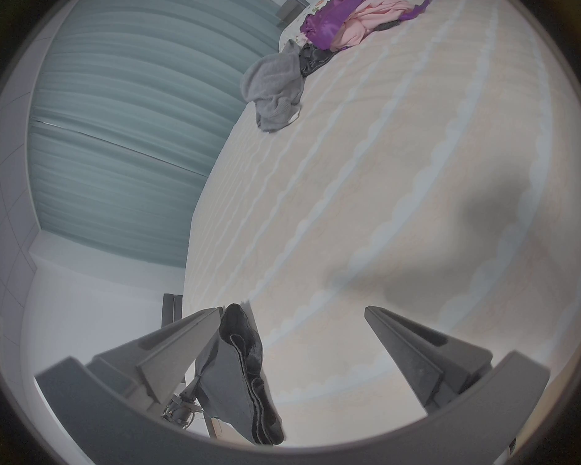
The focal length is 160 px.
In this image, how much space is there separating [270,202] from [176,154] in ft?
5.041

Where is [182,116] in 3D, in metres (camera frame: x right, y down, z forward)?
(-0.902, -0.977, 0.999)

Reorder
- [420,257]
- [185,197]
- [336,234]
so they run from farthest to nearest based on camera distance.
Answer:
1. [185,197]
2. [336,234]
3. [420,257]

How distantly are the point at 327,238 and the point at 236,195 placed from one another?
13.13 inches

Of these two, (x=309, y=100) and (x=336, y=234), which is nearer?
(x=336, y=234)

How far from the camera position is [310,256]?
173 mm

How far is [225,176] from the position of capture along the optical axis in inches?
24.18

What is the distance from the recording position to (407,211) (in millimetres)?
108

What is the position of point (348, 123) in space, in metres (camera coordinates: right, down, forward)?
(0.072, -0.135, 0.171)

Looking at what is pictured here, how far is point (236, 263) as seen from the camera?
0.311m

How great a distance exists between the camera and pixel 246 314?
0.238 metres

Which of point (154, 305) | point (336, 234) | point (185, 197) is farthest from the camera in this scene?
point (154, 305)

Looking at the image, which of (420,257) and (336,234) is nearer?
(420,257)

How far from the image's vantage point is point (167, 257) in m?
1.982

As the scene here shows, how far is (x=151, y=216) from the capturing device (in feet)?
4.881

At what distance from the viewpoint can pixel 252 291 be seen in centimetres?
24.3

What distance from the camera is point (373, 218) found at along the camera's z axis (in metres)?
0.129

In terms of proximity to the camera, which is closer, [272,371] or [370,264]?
[370,264]

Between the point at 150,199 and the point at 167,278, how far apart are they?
124.2cm

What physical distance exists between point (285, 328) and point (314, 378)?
0.064 metres

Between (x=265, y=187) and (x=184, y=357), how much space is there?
0.277m

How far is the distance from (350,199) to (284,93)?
301 millimetres

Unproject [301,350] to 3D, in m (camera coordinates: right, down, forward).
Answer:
(0.012, 0.125, 0.146)
